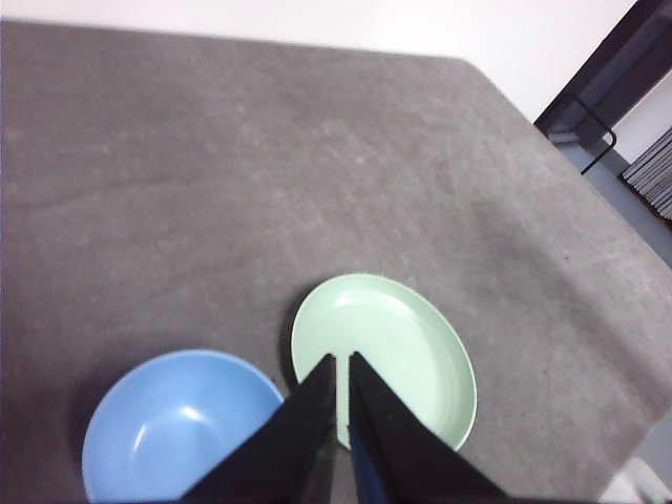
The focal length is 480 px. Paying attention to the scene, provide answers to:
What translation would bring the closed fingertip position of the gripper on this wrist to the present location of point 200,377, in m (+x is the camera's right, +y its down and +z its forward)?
(-0.112, 0.067, 0.245)

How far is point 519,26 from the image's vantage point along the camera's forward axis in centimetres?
113.7

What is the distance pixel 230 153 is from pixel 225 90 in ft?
0.418

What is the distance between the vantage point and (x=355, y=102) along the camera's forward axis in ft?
2.604

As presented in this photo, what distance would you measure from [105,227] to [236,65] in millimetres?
368

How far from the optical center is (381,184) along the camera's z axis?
2.237ft

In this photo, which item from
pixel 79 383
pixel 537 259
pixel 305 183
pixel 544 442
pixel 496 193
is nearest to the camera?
pixel 79 383

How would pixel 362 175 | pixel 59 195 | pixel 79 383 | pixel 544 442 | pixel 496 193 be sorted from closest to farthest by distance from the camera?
pixel 79 383
pixel 59 195
pixel 544 442
pixel 362 175
pixel 496 193

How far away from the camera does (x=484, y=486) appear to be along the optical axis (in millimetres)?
68

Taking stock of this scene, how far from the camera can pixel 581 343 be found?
2.137 ft

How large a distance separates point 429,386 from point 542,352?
0.659ft

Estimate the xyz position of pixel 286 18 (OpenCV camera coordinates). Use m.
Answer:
(-0.094, -0.380, 0.777)

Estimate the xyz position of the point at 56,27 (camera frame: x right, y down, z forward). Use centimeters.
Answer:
(-35.4, -27.7, 58.7)

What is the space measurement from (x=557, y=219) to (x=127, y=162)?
68.9 centimetres

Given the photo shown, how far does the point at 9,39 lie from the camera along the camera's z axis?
0.543 meters

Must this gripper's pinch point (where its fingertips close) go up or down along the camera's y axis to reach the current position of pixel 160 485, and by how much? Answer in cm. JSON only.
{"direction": "down", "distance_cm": 13.5}

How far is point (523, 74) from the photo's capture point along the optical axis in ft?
4.254

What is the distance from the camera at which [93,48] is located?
59.4 centimetres

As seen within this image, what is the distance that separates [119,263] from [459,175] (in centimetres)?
55.0

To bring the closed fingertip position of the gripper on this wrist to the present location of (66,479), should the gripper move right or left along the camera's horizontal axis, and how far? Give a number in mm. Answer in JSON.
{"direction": "left", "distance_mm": 189}

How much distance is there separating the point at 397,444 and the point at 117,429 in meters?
0.312

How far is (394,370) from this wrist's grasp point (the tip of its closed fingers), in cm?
37.4

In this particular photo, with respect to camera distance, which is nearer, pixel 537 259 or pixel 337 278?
pixel 337 278

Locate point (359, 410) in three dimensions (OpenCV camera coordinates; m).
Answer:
(0.003, 0.032, 0.096)

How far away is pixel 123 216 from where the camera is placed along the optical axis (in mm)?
464

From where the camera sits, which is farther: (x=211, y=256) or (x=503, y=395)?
(x=503, y=395)

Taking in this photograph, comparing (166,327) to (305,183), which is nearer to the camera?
(166,327)
